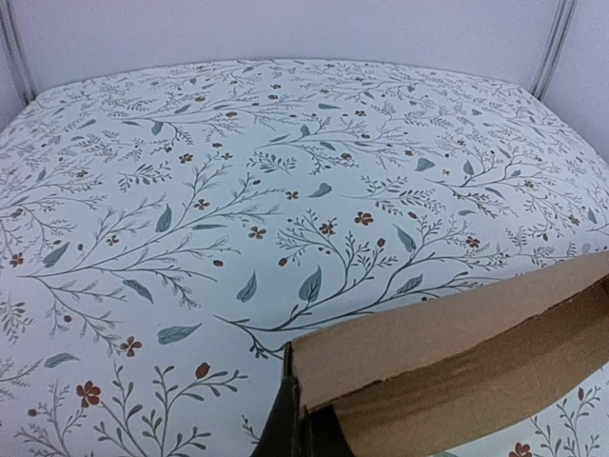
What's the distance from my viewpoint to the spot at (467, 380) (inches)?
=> Estimated at 6.5 inches.
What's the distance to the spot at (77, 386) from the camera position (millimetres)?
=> 162 millimetres from the camera.
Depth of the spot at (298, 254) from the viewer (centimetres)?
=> The camera is 25.1 centimetres from the spot at (298, 254).
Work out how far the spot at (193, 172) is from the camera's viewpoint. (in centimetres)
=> It's roughly 31.5 centimetres from the lens.
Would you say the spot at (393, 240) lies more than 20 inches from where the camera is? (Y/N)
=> N
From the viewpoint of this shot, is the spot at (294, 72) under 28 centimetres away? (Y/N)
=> N
